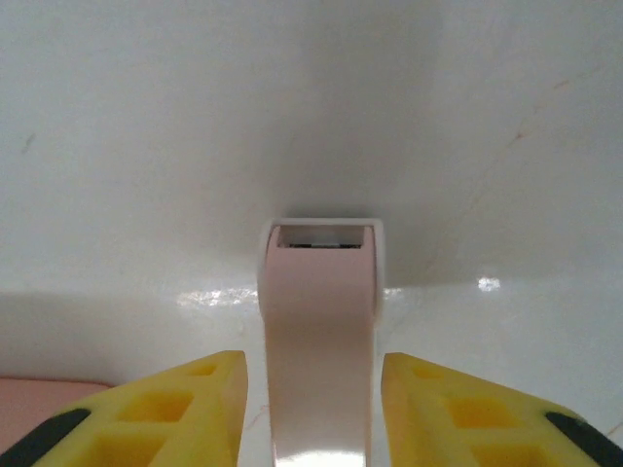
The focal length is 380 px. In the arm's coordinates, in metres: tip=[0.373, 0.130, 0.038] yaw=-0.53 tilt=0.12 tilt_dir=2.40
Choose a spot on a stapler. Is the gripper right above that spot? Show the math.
Stapler: pixel (319, 322)
Going straight down, the gripper lands at: (315, 370)
Error right in the image ≈ 0.002 m
Error up in the image ≈ 0.021 m
Image right, in the arm's axes = (cos(yaw), sin(yaw)) = (cos(-0.53), sin(-0.53)) = (0.863, -0.506)
Image up, in the arm's axes = (-sin(yaw), cos(yaw)) = (0.506, 0.863)
Move = error right × image right + error up × image up = 0.002 × (0.863, -0.506) + 0.021 × (0.506, 0.863) = (0.012, 0.017) m
Target = tip + move = (0.373, 0.130) + (0.012, 0.017) = (0.385, 0.147) m
Length of the move = √(0.012² + 0.017²) = 0.021 m
Lined up (within 0.02 m)? 0.021 ≥ 0.02, so no
